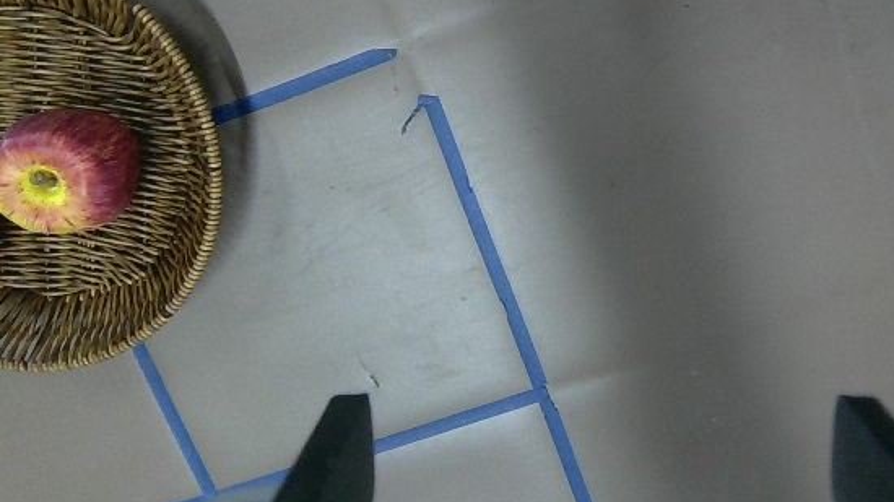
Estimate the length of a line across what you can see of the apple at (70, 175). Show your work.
Physical size ≈ 6.7 cm
Opposite edges: (70, 109), (70, 233)
Size in pixels = 233 - 109 = 124 px
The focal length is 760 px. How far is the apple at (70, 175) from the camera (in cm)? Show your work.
Distance from the camera = focal length * physical size / size in pixels = 760 * 6.7 / 124 = 41.1 cm
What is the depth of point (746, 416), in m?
0.488
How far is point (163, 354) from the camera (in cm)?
48.8
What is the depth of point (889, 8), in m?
0.432
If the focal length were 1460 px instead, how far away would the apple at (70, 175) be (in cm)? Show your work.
Distance from the camera = focal length * physical size / size in pixels = 1460 * 6.7 / 124 = 78.9 cm
